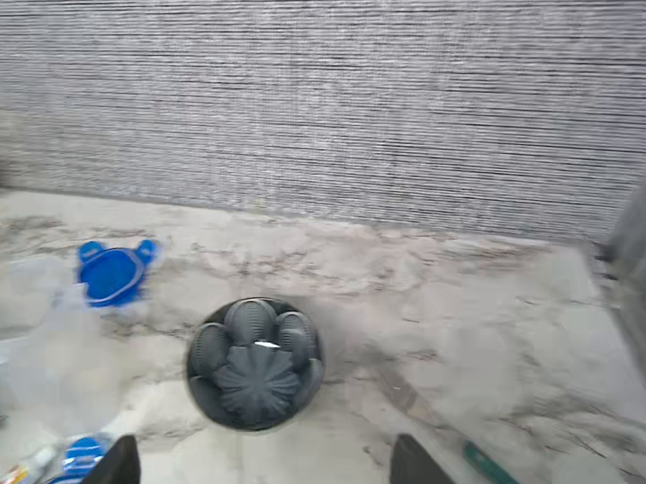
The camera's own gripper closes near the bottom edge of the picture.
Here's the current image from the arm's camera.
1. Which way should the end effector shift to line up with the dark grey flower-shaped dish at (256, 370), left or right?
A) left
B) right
A
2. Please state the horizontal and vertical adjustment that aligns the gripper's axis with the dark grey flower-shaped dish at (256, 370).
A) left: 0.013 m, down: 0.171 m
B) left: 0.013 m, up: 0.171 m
A
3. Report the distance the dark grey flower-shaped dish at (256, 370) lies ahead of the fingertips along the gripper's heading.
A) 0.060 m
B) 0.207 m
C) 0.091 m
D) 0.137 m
B
